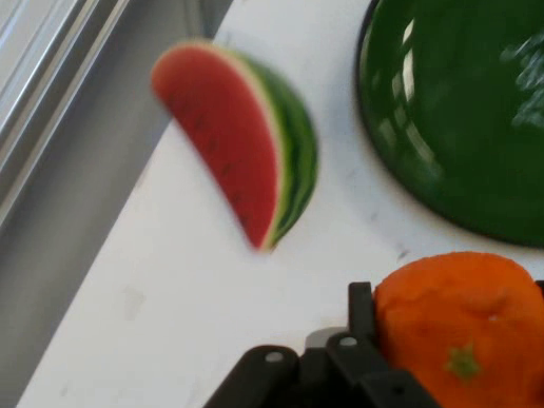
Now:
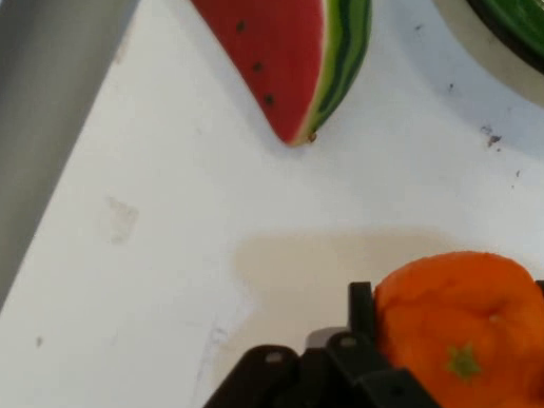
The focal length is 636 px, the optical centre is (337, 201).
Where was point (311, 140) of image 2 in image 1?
[274, 248]
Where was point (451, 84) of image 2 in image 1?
[373, 215]
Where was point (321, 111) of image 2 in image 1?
[279, 228]
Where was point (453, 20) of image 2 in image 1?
[376, 170]
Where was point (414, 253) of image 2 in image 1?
hidden
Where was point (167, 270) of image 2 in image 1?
[160, 345]
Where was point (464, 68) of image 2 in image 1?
[382, 204]
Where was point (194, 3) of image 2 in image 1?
[196, 151]
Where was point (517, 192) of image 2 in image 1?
hidden
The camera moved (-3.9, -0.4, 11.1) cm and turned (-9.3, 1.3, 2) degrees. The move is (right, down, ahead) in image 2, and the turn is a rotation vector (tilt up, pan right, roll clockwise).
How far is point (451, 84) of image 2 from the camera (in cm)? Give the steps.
Same point in image 1: (373, 215)
Lens distortion: small
With the camera's turn undone = (373, 215) rotated by (9.3, -1.3, -2) degrees = (357, 110)
Shift in x = 357 - 451 = -94 px
Pixels from centre = 357 - 337 = 20 px
Depth = (focal length * move right - pixels from centre * move ahead) / shift = (636 * (-3.9) - 20 * 11.1) / (-94) = (-2480.4 - 222) / (-94) = -2702.4 / (-94) = 28.7 cm
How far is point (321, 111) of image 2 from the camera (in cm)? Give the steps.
Same point in image 1: (279, 228)
Lens distortion: small
With the camera's turn undone = (279, 228) rotated by (9.3, -1.3, -2) degrees = (263, 127)
Shift in x = 263 - 321 = -58 px
Pixels from centre = 263 - 337 = -74 px
Depth = (focal length * move right - pixels from centre * move ahead) / shift = (636 * (-3.9) - (-74) * 11.1) / (-58) = (-2480.4 - (-821.4)) / (-58) = -1659 / (-58) = 28.6 cm
